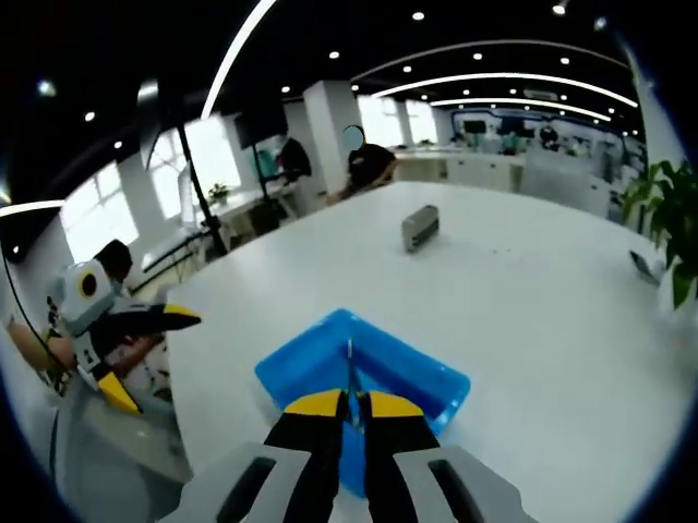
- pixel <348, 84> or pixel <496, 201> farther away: pixel <348, 84>
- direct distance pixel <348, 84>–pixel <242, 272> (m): 4.2
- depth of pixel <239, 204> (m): 2.0
